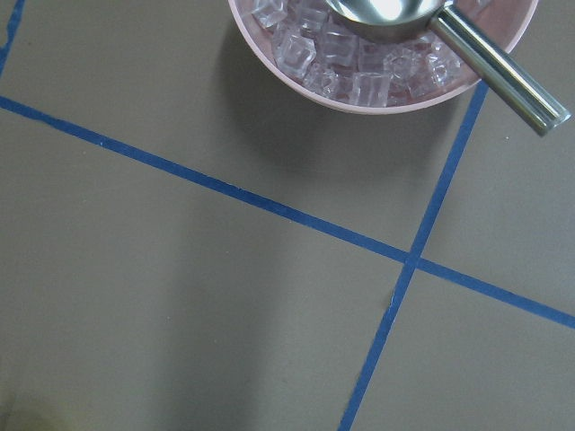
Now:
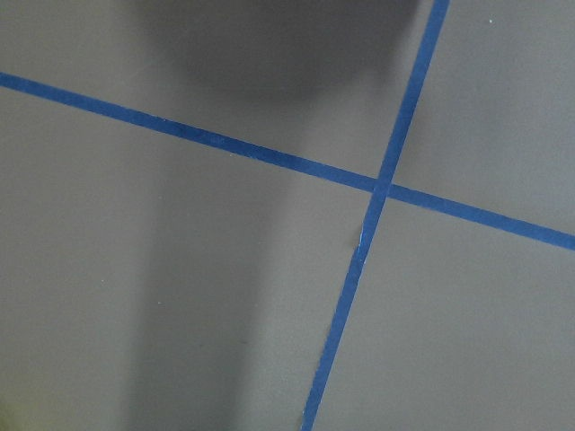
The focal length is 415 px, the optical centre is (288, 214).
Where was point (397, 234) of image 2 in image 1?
[422, 300]
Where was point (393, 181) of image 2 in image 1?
[421, 256]
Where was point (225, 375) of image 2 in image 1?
[265, 409]
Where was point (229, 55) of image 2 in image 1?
[297, 142]
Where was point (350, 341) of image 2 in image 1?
[376, 388]
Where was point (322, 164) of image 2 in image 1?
[365, 237]
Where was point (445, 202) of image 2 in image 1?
[462, 277]
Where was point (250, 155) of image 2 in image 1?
[305, 224]
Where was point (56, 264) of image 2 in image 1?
[129, 299]
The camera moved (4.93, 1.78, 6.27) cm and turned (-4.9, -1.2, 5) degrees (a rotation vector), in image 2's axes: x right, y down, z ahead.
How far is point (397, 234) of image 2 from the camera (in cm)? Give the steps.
Same point in image 1: (422, 300)
Lens distortion: small
With the camera's turn undone = (422, 300) rotated by (4.9, 1.2, -5) degrees = (435, 252)
Shift in x = 435 - 397 = 38 px
Pixels from centre = 435 - 288 = 147 px
Depth = (focal length · move right - pixels from centre · move ahead) / shift = (415 · 4.93 - 147 · 6.27) / 38 = (2045.95 - 921.69) / 38 = 1124.26 / 38 = 29.6 cm
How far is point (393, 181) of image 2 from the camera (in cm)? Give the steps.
Same point in image 1: (421, 256)
Lens distortion: small
With the camera's turn undone = (421, 256) rotated by (4.9, 1.2, -5) degrees = (432, 208)
Shift in x = 432 - 393 = 39 px
Pixels from centre = 432 - 288 = 144 px
Depth = (focal length · move right - pixels from centre · move ahead) / shift = (415 · 4.93 - 144 · 6.27) / 39 = (2045.95 - 902.88) / 39 = 1143.07 / 39 = 29.3 cm
